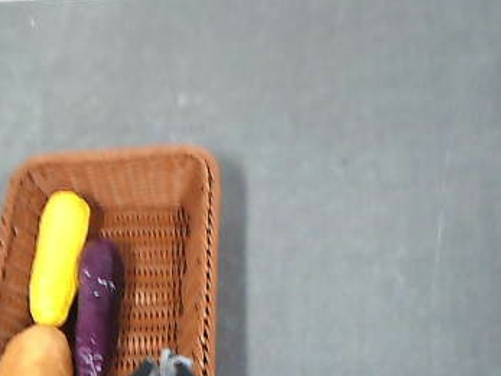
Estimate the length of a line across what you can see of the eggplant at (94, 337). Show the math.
Real span ~ 3.3 cm
Edges: (73, 336), (114, 339)
Span in pixels = sqrt((114 - 73)**2 + (339 - 336)**2) = 41 px
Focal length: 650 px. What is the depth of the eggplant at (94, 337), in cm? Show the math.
Distance = focal length * real span / span in pixels = 650 * 3.3 / 41 = 52.3 cm
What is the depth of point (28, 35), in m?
0.809
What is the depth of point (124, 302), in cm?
58.0
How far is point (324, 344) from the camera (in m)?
0.547
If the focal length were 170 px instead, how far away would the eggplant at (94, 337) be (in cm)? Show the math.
Distance = focal length * real span / span in pixels = 170 * 3.3 / 41 = 13.7 cm
